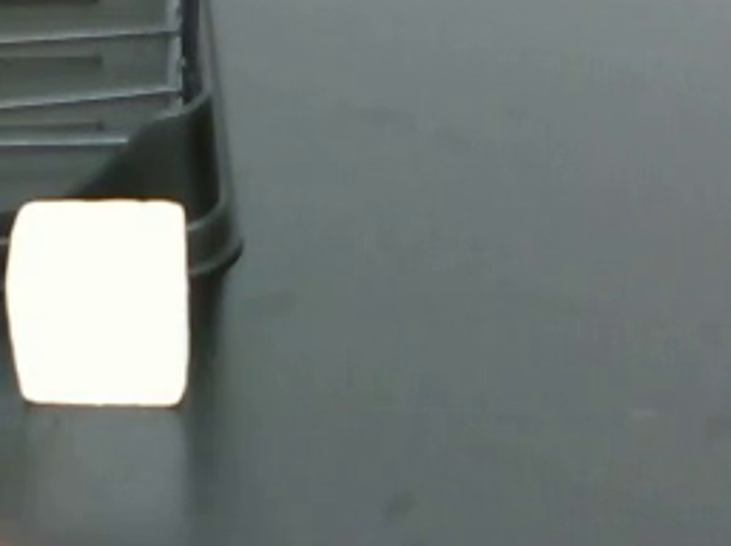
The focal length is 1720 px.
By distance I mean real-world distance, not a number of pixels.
(1) How distant is the point at <430, 109> from the point at <112, 248>?
Solution: It comes to 13 cm.
(2) Estimate the distance that separates the point at <294, 174> and the point at <120, 234>.
Solution: Roughly 9 cm.
(3) I'd like the distance from the camera to the point at <294, 174>.
Solution: Roughly 44 cm.
(4) Which one is deeper in the image, the point at <112, 248> or the point at <430, 109>?
Solution: The point at <430, 109> is deeper.
(5) How much further from the camera does the point at <695, 4> appear to be than the point at <339, 322>?
Solution: The point at <695, 4> is farther by 12 cm.
(6) Where along the depth axis is the point at <513, 445>, counting from the camera?
Solution: 37 cm.
